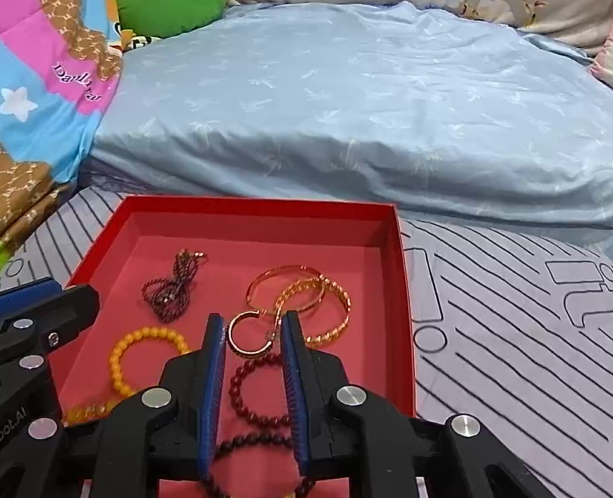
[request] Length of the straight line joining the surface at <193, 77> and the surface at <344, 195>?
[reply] approx. 13.6 inches
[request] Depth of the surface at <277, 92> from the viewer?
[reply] approx. 19.7 inches
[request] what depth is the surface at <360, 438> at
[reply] approx. 2.6 inches
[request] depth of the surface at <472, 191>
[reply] approx. 15.9 inches
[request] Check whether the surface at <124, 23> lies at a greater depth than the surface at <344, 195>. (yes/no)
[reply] yes
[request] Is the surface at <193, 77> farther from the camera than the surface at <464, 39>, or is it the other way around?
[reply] the surface at <464, 39>
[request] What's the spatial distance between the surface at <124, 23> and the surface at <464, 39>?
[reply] approx. 33.9 inches
